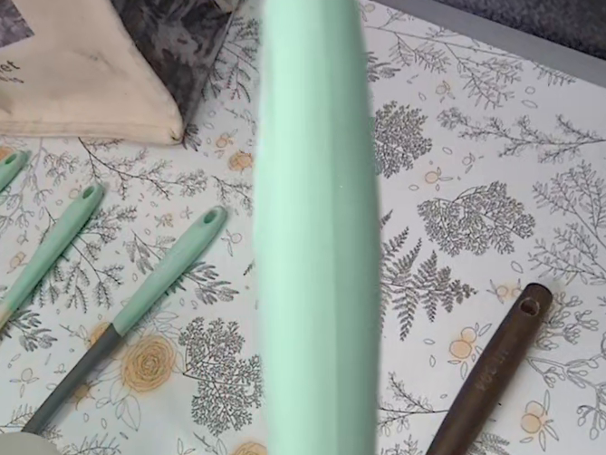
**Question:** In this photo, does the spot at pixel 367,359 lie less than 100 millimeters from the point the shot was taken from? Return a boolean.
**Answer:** true

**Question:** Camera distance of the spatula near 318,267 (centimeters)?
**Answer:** 6.0 centimeters

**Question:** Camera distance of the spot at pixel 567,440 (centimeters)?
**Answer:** 31.8 centimeters

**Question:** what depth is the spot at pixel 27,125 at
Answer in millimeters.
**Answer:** 571 millimeters

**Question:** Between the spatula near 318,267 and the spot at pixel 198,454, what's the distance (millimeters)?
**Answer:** 346 millimeters

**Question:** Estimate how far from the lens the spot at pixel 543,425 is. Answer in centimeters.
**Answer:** 32.5 centimeters

